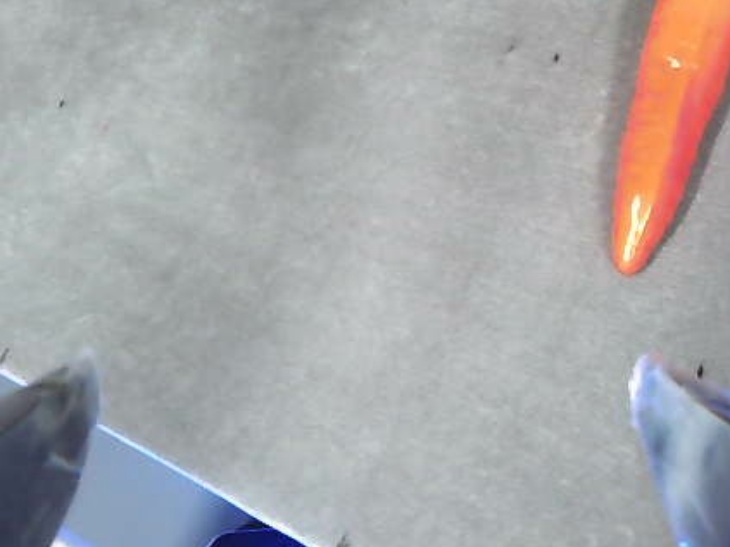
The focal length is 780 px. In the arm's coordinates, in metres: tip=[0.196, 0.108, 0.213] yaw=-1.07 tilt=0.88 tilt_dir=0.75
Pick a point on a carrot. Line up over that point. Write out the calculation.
Carrot: pixel (679, 102)
Where the gripper would land: (514, 520)
Error right in the picture ≈ 0.085 m
Error up in the picture ≈ 0.157 m
Picture right, in the arm's axes = (cos(yaw), sin(yaw)) = (cos(-1.07), sin(-1.07)) = (0.480, -0.877)
Picture up, in the arm's axes = (-sin(yaw), cos(yaw)) = (0.877, 0.480)
Move = error right × picture right + error up × picture up = 0.085 × (0.480, -0.877) + 0.157 × (0.877, 0.480) = (0.178, 0.001) m
New position = tip + move = (0.196, 0.108) + (0.178, 0.001) = (0.374, 0.109) m
Length of the move = √(0.178² + 0.001²) = 0.178 m
Lined up to begin with (within 0.02 m)? 0.178 ≥ 0.02, so no
